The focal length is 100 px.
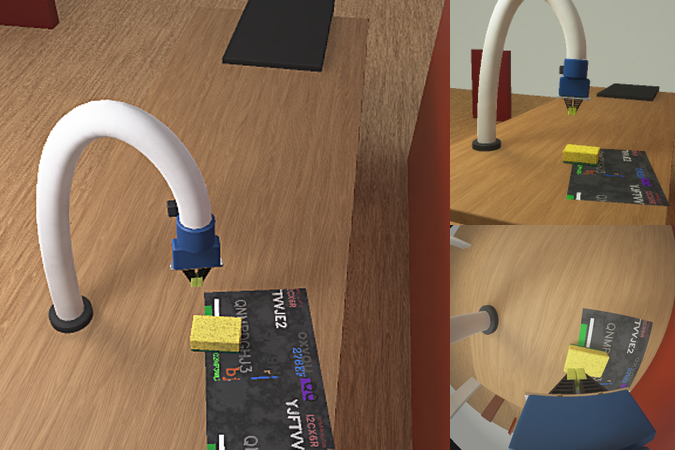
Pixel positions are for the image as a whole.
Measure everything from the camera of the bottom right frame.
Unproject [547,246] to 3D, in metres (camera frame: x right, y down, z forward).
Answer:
(-0.045, -0.234, 0.180)

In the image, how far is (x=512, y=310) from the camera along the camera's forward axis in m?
0.24

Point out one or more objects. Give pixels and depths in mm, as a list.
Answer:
- sponge (586,359): 217 mm

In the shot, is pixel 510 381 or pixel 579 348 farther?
pixel 510 381

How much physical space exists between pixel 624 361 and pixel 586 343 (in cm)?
13.7

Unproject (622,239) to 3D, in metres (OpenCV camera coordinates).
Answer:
(0.165, -0.282, 0.144)

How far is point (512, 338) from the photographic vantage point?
0.861 ft

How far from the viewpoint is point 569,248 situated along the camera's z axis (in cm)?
17.7

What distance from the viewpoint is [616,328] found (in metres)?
0.23

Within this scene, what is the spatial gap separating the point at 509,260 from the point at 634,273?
0.35 metres

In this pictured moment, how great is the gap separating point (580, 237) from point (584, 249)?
0.05 m

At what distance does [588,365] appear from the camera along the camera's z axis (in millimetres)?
221

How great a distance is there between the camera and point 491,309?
22.7 centimetres

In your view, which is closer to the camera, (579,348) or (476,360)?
(579,348)

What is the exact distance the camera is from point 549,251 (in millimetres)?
184

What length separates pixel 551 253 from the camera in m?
0.19

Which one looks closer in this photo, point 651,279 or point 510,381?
point 651,279

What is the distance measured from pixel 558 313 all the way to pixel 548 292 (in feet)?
0.18
